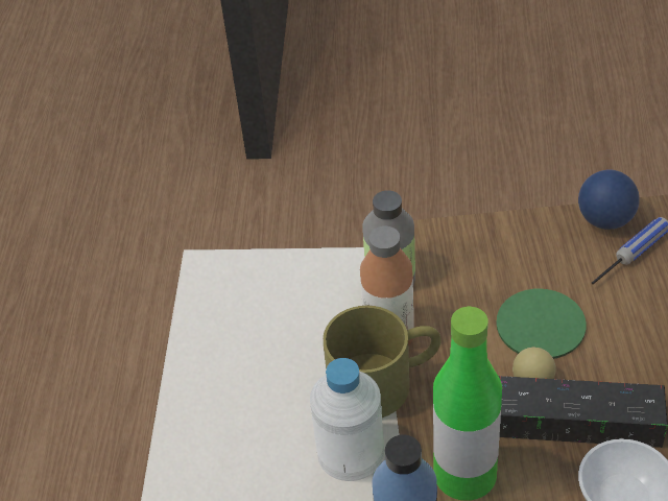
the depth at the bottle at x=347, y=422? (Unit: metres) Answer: 1.080 m
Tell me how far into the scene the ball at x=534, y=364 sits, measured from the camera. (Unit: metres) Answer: 1.175 m
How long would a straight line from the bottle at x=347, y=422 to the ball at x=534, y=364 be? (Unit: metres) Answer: 0.213 m
